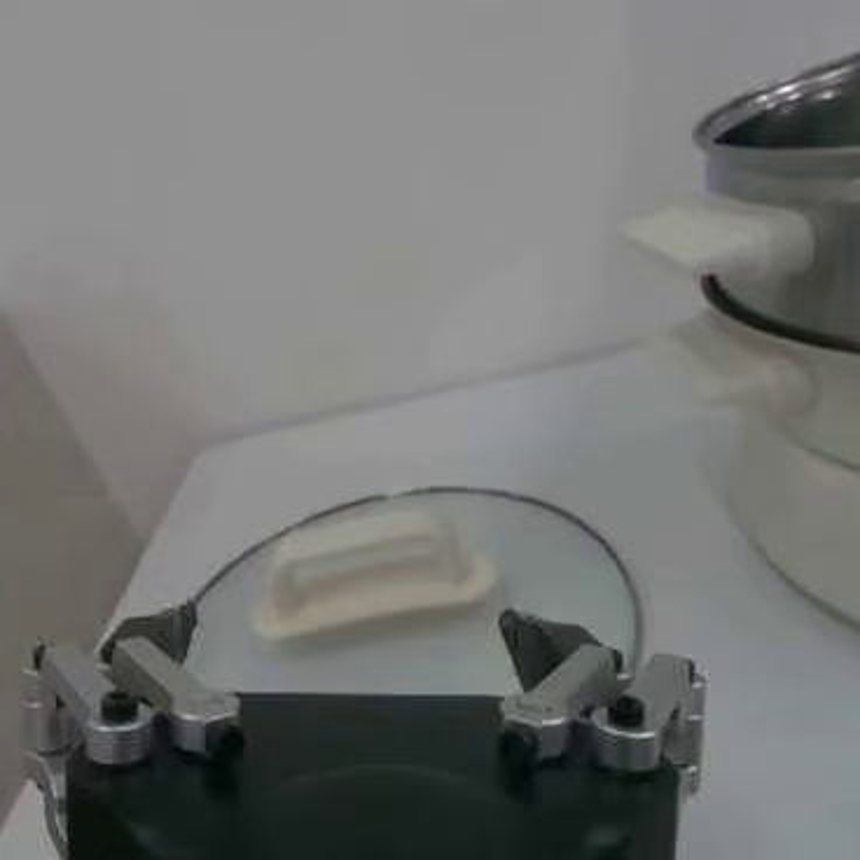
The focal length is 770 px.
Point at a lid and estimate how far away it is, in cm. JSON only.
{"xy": [461, 555], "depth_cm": 42.1}
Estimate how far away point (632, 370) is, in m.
0.635
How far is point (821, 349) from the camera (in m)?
0.287
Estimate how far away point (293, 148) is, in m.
0.650
